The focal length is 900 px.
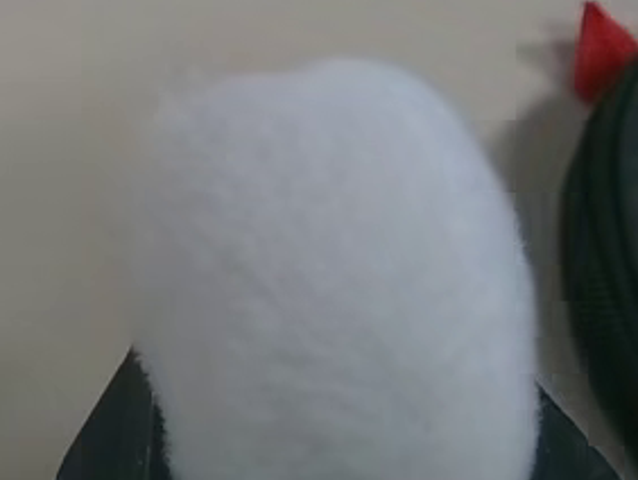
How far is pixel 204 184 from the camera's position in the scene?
65mm

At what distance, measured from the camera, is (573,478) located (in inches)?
2.63

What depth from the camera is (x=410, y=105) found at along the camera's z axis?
0.231ft

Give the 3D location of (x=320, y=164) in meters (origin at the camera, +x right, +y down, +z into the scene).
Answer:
(0.000, -0.006, 0.064)

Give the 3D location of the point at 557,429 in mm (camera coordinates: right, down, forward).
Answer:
(18, 14, 70)

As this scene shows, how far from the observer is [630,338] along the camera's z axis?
0.159 m

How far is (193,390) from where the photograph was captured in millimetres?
63

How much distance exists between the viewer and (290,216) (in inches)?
2.47

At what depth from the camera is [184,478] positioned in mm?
63

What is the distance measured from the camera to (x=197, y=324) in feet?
0.209

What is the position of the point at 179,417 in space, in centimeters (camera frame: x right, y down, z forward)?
(-1.0, 1.3, 6.4)

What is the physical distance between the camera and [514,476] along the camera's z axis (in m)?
0.063

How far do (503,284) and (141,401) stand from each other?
29mm

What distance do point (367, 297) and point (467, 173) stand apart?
0.050 ft
